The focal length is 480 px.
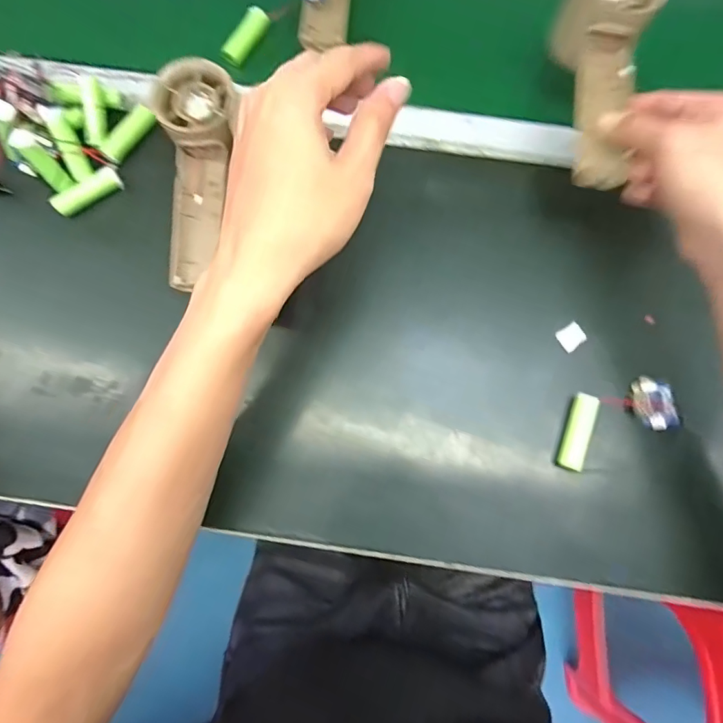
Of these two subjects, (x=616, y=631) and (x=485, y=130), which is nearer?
(x=485, y=130)

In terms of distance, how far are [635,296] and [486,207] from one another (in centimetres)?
12.9

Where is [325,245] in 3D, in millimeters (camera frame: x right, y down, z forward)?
(-16, -54, 220)

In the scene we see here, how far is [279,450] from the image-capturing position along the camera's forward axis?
1.213 feet

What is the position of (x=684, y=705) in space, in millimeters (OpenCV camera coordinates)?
(483, 512, 717)

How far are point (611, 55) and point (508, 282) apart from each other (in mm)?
165

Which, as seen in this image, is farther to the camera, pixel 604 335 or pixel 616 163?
pixel 604 335

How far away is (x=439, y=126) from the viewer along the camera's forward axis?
0.372 meters

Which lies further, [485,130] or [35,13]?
[35,13]

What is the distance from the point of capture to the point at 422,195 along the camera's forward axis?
36.3 cm

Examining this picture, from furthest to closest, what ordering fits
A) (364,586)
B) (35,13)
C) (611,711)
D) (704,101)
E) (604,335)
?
(611,711)
(35,13)
(364,586)
(604,335)
(704,101)

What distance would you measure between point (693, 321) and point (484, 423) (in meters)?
0.164

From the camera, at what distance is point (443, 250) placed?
0.377 m

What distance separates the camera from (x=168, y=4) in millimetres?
926

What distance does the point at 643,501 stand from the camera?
0.334 m

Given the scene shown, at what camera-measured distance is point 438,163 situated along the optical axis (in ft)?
1.161

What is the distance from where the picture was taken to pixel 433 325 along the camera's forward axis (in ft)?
1.262

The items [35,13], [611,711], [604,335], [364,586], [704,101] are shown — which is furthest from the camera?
[611,711]

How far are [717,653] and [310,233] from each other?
772 millimetres

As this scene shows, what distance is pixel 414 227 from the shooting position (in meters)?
0.371

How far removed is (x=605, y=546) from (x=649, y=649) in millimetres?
644

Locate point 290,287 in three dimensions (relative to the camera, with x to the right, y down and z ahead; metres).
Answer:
(-0.032, -0.035, 0.220)

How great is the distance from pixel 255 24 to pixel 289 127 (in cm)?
27.2
